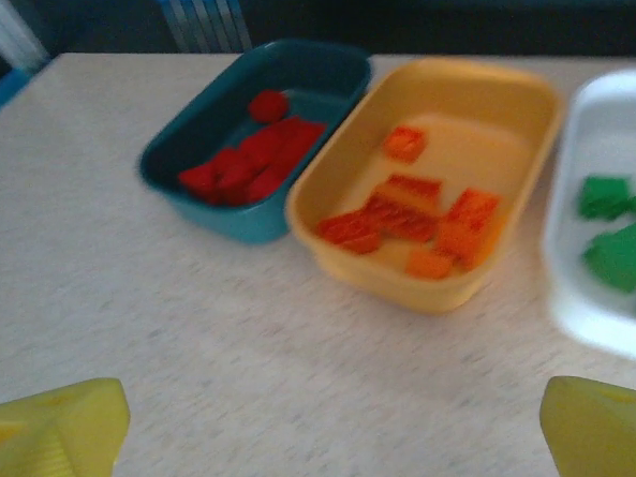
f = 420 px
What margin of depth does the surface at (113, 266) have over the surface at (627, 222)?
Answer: 0.084 m
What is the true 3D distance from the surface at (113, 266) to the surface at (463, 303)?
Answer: 0.328 m
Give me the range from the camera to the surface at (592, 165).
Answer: 0.367 m
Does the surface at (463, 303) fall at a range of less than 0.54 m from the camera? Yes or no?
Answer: yes
